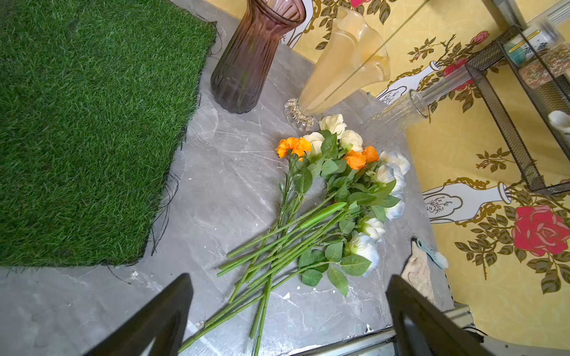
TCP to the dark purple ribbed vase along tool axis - 31.9 cm
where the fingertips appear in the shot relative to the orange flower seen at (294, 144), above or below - below
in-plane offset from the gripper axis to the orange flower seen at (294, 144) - right 1.7 cm, down 5.2 cm
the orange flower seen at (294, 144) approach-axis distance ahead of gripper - 34.2 cm
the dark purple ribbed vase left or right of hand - left
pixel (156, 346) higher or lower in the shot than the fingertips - lower
